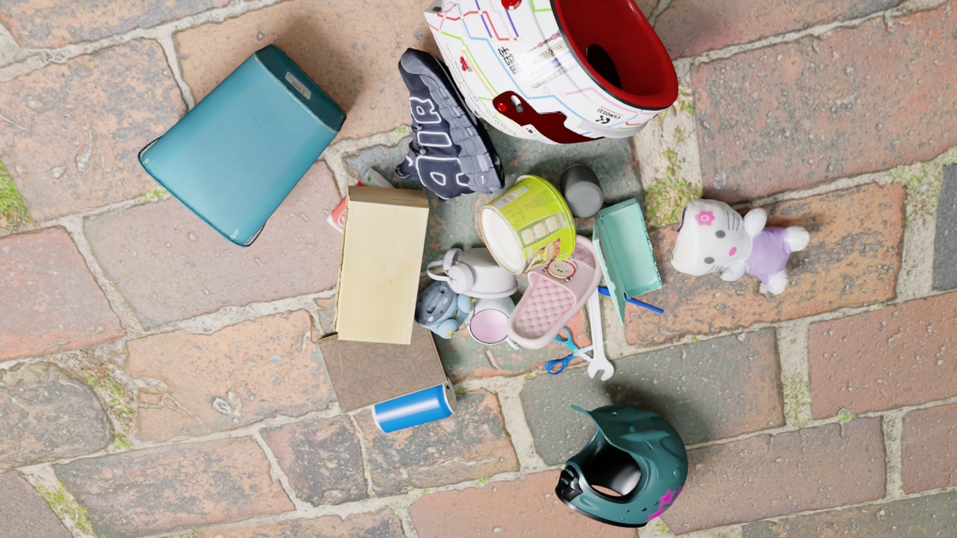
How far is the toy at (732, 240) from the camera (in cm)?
111.0
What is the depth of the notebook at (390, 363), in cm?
123.6
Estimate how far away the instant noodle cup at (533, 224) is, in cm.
105.6
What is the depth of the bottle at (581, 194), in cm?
105.8
